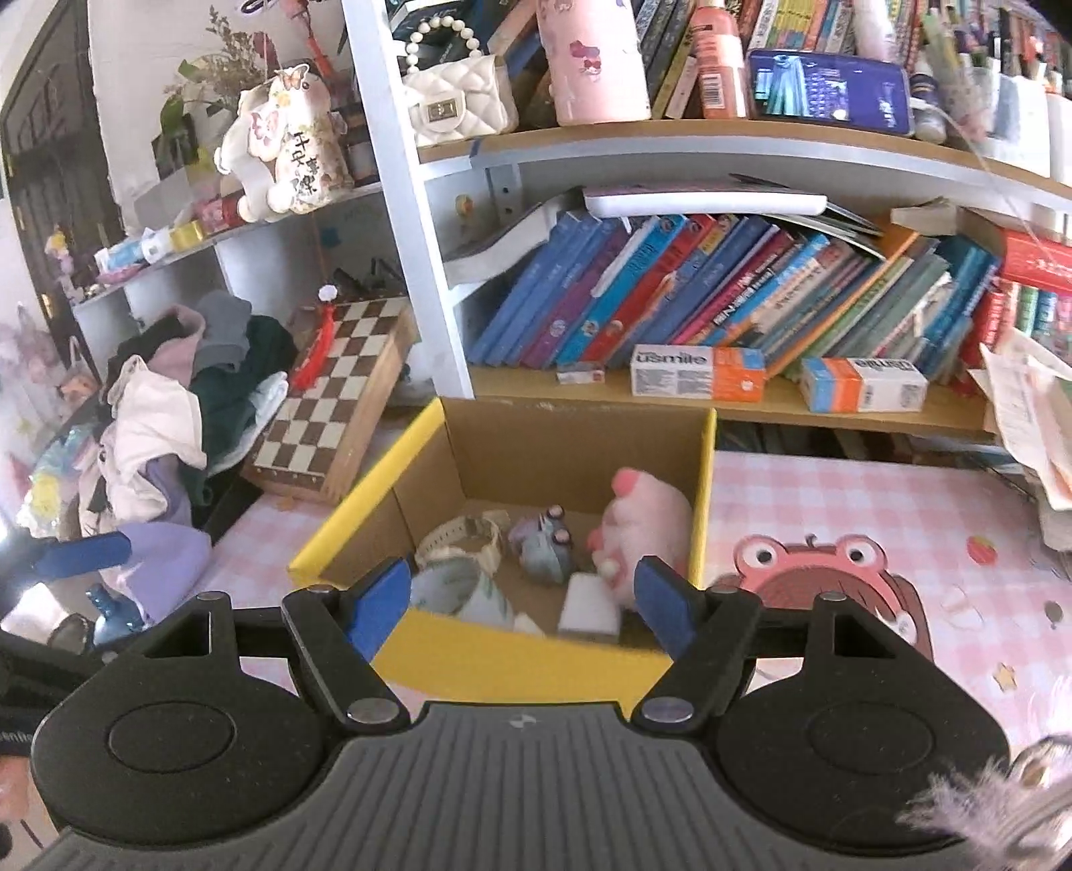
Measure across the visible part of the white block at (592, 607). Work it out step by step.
Actual size ≈ 4.1 cm
Opposite edges: (563, 603), (621, 611)
Apparent size = √((621 − 563)² + (611 − 603)²) = 59 px
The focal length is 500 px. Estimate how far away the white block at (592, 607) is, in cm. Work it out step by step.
Distance = focal length × actual size ÷ apparent size = 500 × 4.1 ÷ 59 = 34.7 cm
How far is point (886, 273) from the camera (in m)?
0.400
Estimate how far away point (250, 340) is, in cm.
62.5
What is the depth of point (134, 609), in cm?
39.6
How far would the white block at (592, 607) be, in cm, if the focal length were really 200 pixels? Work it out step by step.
Distance = focal length × actual size ÷ apparent size = 200 × 4.1 ÷ 59 = 13.9 cm
